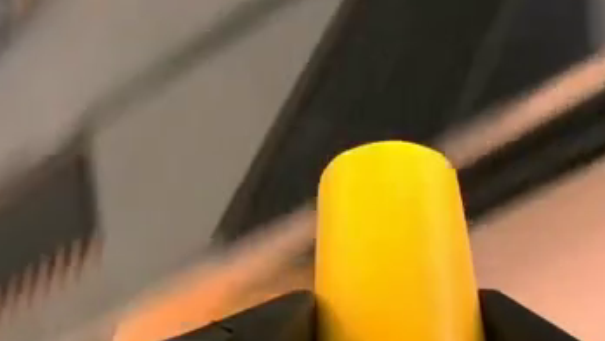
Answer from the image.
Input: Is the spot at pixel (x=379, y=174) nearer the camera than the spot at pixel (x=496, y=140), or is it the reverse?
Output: The spot at pixel (x=379, y=174).
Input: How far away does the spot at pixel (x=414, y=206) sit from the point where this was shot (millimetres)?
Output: About 98 millimeters.
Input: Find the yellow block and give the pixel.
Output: (x=398, y=322)
